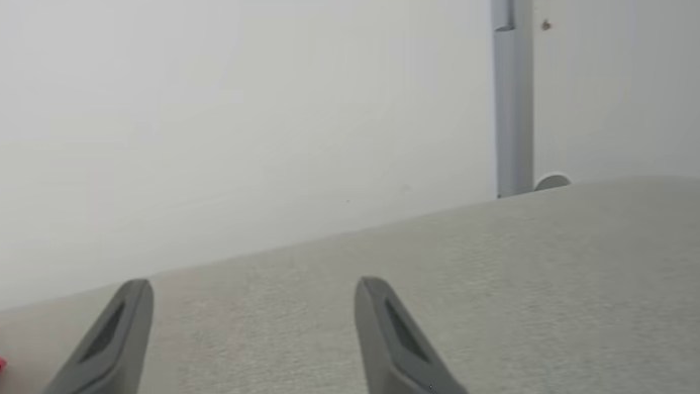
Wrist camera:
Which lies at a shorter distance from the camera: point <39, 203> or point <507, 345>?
point <507, 345>
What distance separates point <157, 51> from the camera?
around 45.7 cm
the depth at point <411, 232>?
around 39.0 cm
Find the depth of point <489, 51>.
around 55.1 cm
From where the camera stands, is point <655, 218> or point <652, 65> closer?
point <655, 218>
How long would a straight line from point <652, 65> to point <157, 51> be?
around 53.3 cm
